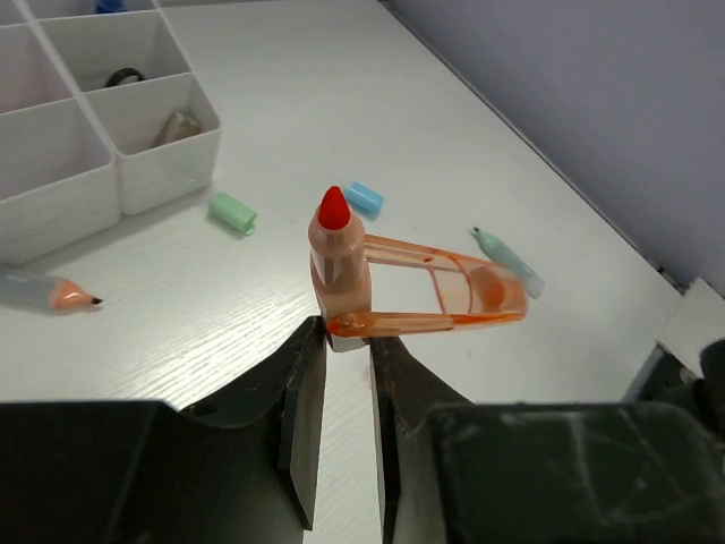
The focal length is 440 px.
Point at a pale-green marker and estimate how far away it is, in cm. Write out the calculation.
Position in the image: (494, 248)
Endpoints: (473, 228), (541, 292)
Apparent size = √((541 - 473)² + (292 - 228)²) = 93 px
Real size ≈ 10.6 cm
Distance from the camera = focal length · real size / apparent size = 440 · 10.6 / 93 = 50.2 cm
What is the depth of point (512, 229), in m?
0.56
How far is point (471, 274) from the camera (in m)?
0.14
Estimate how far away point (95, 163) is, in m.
0.34
